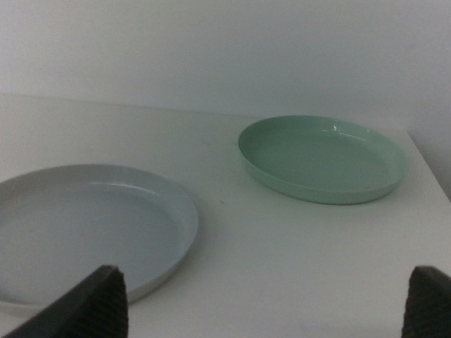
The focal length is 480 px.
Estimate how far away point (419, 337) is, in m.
0.11
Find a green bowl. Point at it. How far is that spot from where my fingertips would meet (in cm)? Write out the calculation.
Where the fingertips would meet: at (266, 301), depth ≈ 11.9 cm
Green bowl: at (320, 158), depth ≈ 55.4 cm
Ahead = object depth - fingertip depth = 55.4 - 11.9 = 43.5 cm
Right of the fingertips ≈ 9.0 cm
Down from the fingertips ≈ -4.8 cm
Straight-line distance = √(ahead² + right² + down²) = √(43.5² + 9.0² + (-4.8)²) = 44.7 cm
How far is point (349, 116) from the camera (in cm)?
65.2
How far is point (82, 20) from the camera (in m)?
0.60
